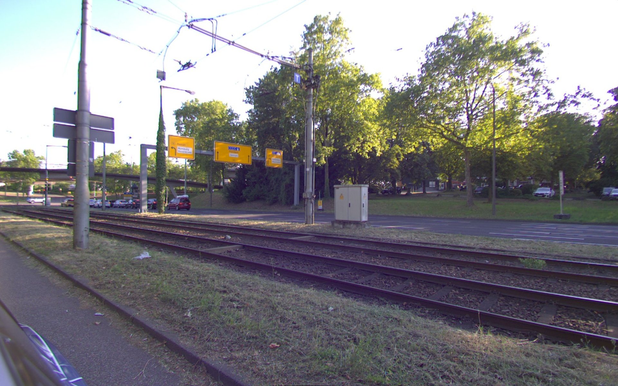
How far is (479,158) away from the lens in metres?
38.1

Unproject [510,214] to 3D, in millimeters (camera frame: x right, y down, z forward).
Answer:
(16112, 1739, 25046)

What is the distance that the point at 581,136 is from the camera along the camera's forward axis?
2240 centimetres

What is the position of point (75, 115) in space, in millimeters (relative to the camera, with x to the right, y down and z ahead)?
(-5971, -1929, 8376)

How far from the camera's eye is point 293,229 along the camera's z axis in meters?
14.2

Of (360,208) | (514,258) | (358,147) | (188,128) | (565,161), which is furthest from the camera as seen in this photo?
(188,128)

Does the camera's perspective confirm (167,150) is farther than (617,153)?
No

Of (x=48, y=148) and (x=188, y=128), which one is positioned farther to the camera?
(x=188, y=128)

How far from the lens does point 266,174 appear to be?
48.5 meters

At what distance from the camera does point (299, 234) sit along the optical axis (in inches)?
495

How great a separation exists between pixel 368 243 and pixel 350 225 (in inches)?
102

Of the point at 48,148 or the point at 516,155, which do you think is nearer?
the point at 516,155

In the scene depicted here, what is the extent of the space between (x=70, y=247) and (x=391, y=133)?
2806 centimetres

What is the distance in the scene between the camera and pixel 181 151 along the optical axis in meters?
29.3

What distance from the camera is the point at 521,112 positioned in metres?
24.9

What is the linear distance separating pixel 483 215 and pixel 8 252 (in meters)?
28.0

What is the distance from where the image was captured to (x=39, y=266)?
6812 millimetres

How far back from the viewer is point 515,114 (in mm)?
24038

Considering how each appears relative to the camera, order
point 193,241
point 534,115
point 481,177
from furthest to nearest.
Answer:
1. point 481,177
2. point 534,115
3. point 193,241

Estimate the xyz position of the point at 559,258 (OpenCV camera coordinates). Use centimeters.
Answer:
(609, 154, 765)

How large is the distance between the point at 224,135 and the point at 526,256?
44.6m

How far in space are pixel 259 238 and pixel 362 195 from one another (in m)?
4.37

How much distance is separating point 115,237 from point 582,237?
17988 millimetres
